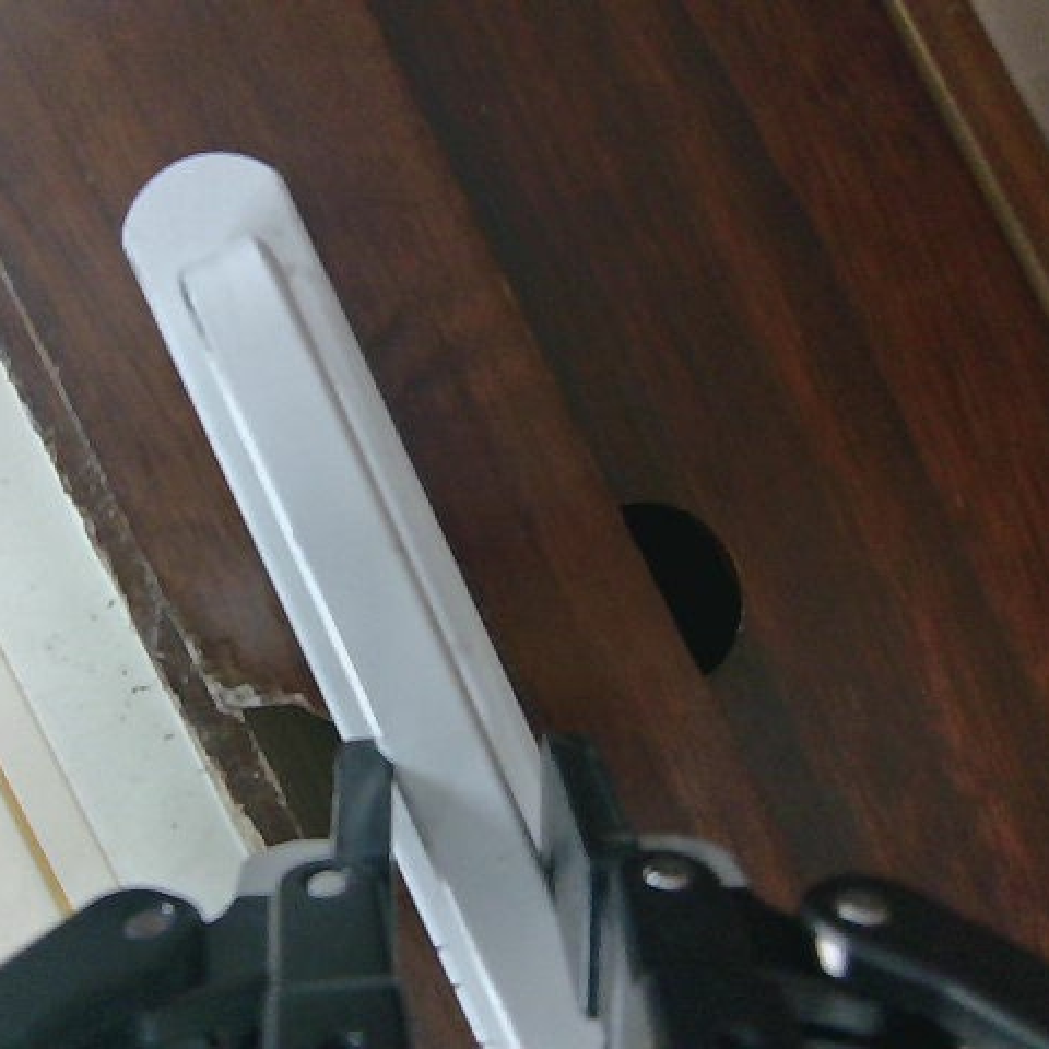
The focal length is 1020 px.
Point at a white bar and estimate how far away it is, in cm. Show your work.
Position in the image: (265, 355)
Edge pixels: (302, 642), (458, 572)
Span in pixels = √((458 − 302)² + (642 − 572)²) = 171 px
Real span ≈ 2.7 cm
Depth = focal length × real span ÷ span in pixels = 1020 × 2.7 ÷ 171 = 16.1 cm
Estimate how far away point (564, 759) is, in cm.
14.1
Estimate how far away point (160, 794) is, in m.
0.210
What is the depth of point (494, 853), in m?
0.148
